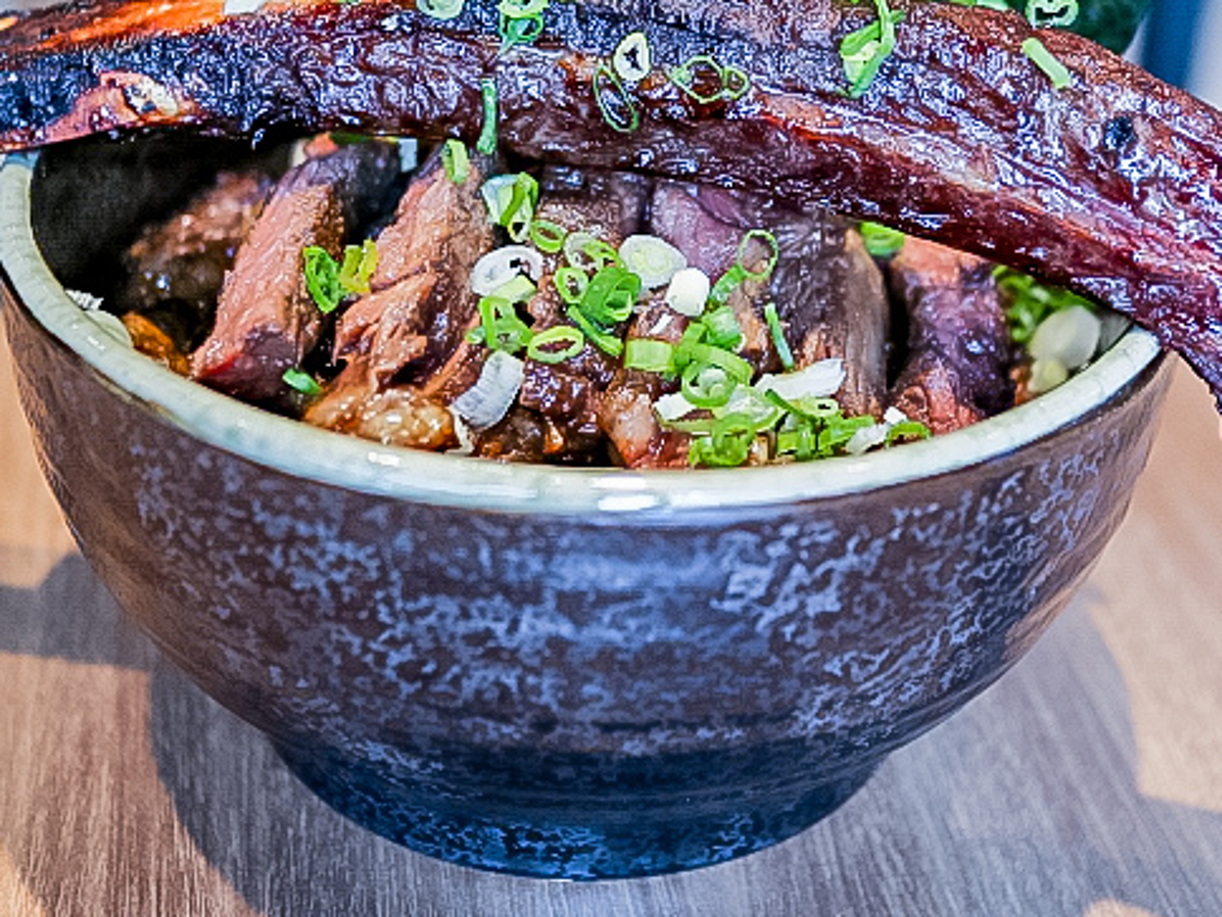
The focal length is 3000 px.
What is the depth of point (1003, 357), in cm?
48.6
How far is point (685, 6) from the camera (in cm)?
44.6
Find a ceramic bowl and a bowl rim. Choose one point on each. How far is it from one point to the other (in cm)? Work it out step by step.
Ceramic bowl: pixel (541, 582), depth ~ 39.5 cm
Bowl rim: pixel (486, 473), depth ~ 39.0 cm
Gap across the image ~ 1.6 cm
Depth gap = 39.5 - 39.0 = 0.5 cm
Straight-line distance = sqrt(gap across the image**2 + depth gap**2) = sqrt(1.6**2 + 0.5**2) = 1.7 cm
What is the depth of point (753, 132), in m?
0.44
